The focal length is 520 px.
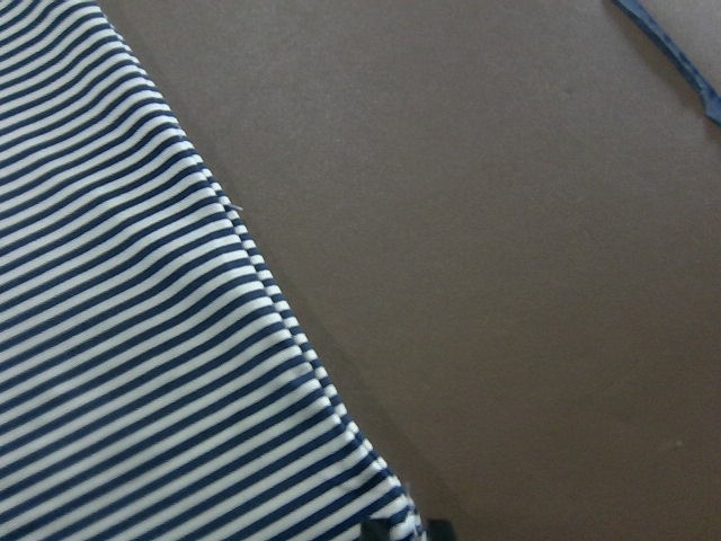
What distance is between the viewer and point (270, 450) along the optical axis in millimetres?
155

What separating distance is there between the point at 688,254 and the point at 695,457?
0.223ft

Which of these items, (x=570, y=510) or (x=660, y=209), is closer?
(x=570, y=510)

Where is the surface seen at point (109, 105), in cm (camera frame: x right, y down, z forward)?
(-9.2, -6.0, 19.0)

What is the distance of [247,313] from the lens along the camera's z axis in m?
0.17

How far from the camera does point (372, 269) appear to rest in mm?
181

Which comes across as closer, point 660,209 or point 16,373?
point 16,373

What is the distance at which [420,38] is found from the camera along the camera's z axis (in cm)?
20.5

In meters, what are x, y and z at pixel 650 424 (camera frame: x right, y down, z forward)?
(0.093, 0.050, 0.167)

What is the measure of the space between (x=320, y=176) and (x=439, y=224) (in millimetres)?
47

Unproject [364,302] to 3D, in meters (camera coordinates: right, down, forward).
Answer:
(0.001, 0.012, 0.178)

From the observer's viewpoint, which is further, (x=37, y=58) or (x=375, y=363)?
(x=37, y=58)

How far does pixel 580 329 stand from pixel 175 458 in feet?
0.45

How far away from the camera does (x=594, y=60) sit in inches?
7.98

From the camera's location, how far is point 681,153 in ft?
0.63

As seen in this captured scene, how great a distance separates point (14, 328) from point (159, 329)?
0.157ft

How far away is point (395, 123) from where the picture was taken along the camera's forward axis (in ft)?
0.64

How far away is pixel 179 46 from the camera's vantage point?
0.20 m

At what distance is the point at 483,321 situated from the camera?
17.6cm

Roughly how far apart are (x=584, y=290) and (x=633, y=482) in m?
0.06
